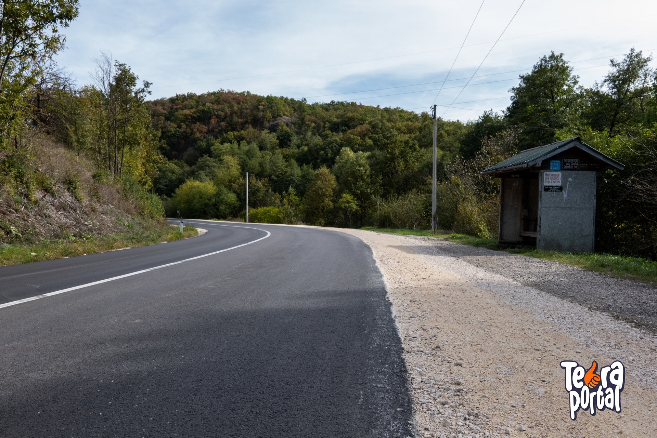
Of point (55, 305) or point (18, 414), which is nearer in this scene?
point (18, 414)

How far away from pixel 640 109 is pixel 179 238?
37830 mm

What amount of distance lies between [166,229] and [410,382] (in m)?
22.2

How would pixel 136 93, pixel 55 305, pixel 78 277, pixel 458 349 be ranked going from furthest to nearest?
pixel 136 93, pixel 78 277, pixel 55 305, pixel 458 349

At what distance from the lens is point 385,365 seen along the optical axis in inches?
141

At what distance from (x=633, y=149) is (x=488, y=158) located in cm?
1457

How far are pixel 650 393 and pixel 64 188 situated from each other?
63.9 ft

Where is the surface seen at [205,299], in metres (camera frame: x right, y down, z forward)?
(-1.82, 1.20, 6.09)

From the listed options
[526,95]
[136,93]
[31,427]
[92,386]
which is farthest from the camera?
[526,95]

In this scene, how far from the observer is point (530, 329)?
15.1 feet

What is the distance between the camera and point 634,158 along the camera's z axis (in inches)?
476

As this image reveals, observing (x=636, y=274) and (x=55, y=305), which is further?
(x=636, y=274)

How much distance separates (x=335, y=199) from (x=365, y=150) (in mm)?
17782

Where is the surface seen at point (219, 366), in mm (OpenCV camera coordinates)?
(-925, 1254, 3480)

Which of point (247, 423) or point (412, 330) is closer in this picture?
point (247, 423)

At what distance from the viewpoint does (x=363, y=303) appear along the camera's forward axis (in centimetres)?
597

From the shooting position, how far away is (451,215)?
25797 mm

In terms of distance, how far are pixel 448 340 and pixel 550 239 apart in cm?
1004

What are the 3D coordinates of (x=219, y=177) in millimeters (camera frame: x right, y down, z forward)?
(-19567, -7457, 73875)

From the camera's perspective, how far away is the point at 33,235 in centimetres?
1297

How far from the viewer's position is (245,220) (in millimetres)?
56969

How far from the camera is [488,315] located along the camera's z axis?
526 centimetres

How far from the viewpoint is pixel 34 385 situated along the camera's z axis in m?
3.06
